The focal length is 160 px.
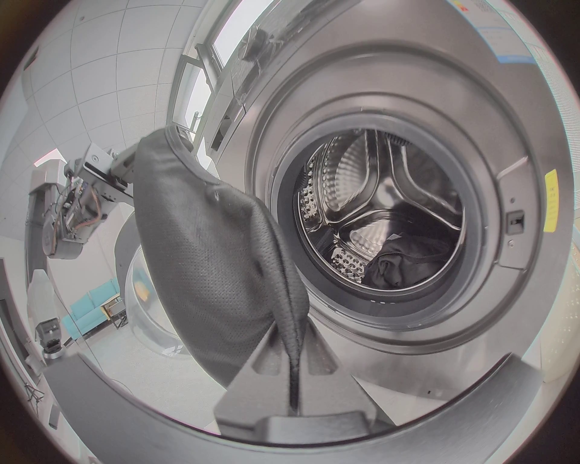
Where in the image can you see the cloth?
[223,254]

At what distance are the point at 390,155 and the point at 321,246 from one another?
12.78 inches

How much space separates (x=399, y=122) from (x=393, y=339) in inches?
12.58

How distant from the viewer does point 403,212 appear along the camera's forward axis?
37.0cm

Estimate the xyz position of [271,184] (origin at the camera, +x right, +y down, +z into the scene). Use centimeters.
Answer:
(-3.2, -8.0, 25.9)

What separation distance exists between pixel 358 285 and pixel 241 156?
361 millimetres

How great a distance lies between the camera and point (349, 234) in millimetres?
540

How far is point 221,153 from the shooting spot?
32.3cm

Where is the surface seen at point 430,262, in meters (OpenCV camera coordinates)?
(0.243, 0.052, 0.213)

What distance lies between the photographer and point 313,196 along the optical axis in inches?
21.51

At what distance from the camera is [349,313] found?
265mm

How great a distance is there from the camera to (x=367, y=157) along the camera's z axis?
38.2 centimetres

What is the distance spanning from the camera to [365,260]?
0.51 meters

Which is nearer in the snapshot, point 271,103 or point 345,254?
point 271,103

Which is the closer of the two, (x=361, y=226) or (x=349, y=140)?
(x=349, y=140)

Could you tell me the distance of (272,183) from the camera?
258mm

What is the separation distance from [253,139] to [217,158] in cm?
16.1

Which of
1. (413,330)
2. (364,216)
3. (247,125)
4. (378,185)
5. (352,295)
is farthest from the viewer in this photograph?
(364,216)
